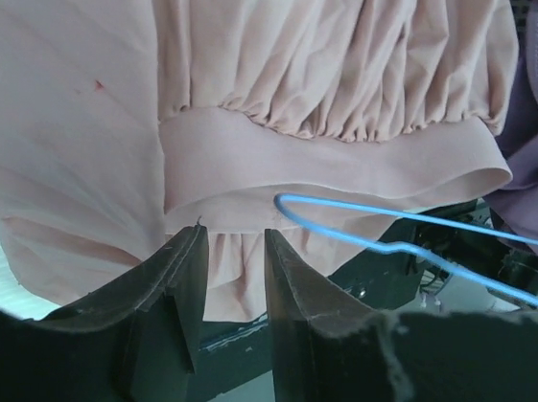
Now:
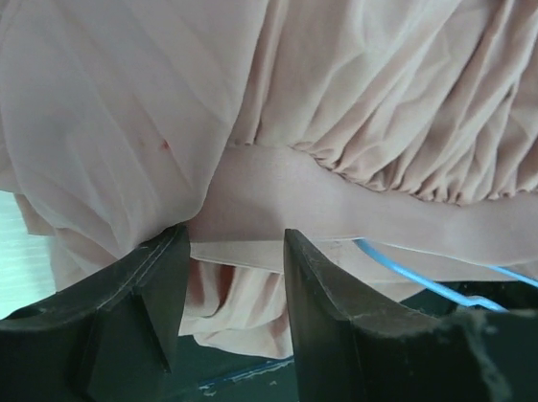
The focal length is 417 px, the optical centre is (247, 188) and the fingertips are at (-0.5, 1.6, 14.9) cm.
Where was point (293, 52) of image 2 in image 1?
[205, 5]
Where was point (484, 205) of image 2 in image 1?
[400, 139]
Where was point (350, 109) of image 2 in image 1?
[269, 59]
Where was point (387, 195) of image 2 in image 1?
[316, 142]
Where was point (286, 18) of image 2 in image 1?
out of view
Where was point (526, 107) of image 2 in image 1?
[422, 46]
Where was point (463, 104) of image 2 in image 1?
[364, 48]
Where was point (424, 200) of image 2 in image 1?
[347, 142]
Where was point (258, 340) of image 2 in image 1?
[224, 304]
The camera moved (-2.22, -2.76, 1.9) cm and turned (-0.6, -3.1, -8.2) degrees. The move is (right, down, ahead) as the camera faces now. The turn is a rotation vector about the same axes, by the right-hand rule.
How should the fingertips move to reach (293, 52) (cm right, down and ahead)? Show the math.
Match in image 1: (205, 5)
Lens distortion: small
Corrected for the turn = (205, 5) rotated by (0.6, 3.1, 8.2) degrees = (254, -2)
Shift in y = -2 - 52 = -54 px
Pixels from centre = -2 - 188 = -190 px
Depth = (focal length * move down - pixels from centre * move ahead) / shift = (417 * (-2.76) - (-190) * 1.9) / (-54) = (-1150.92 - (-361)) / (-54) = -789.92 / (-54) = 14.6 cm
Right of the camera = (x - centre x) * depth / focal length = (293 - 247) * 14.6 / 417 = 1.6 cm
Down from the camera = (y - centre y) * depth / focal length = (52 - 188) * 14.6 / 417 = -4.8 cm
From the fingertips = (right, down, depth) - fingertips = (1.6, -4.8, 14.6) - (-0.5, 1.6, 14.9) = (2.1, -6.4, -0.3) cm
Between the fingers? no
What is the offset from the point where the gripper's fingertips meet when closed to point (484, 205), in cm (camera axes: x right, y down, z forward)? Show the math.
Match in image 1: (400, 139)
Lens distortion: small
Corrected for the turn = (400, 139) rotated by (0.6, 3.1, 8.2) degrees = (432, 158)
Shift in x = 432 - 484 = -52 px
Pixels from centre = 432 - 247 = 185 px
Depth = (focal length * move right - pixels from centre * move ahead) / shift = (417 * (-2.22) - 185 * 1.9) / (-52) = (-925.74 - 351.5) / (-52) = -1277.24 / (-52) = 24.6 cm
Right of the camera = (x - centre x) * depth / focal length = (484 - 247) * 24.6 / 417 = 14.0 cm
Down from the camera = (y - centre y) * depth / focal length = (205 - 188) * 24.6 / 417 = 1.0 cm
From the fingertips = (right, down, depth) - fingertips = (14.0, 1.0, 24.6) - (-0.5, 1.6, 14.9) = (14.5, -0.6, 9.7) cm
Between the fingers? no
